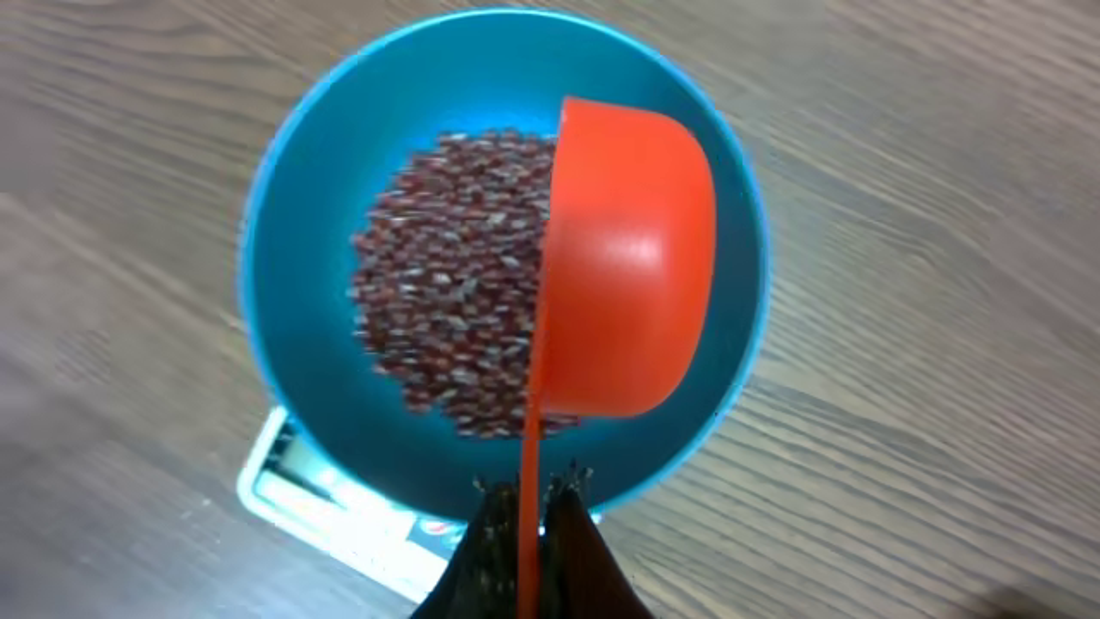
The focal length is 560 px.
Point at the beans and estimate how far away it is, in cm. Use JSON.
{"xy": [446, 274], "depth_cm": 21.9}
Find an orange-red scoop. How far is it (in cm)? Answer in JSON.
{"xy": [628, 258], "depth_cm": 10.6}
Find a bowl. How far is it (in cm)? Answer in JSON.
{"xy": [275, 224], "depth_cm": 18.4}
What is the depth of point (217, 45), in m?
0.287
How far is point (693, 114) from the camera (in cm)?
18.3
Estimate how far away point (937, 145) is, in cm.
28.5
